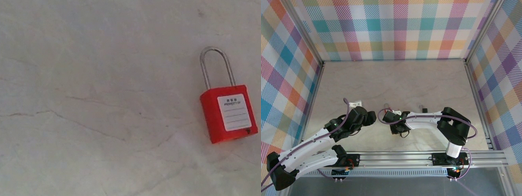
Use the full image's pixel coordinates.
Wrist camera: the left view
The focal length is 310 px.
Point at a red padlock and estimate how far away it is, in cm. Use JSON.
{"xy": [227, 113], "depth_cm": 26.2}
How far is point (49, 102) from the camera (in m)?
0.230
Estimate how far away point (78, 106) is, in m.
0.237
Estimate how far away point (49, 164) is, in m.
0.220
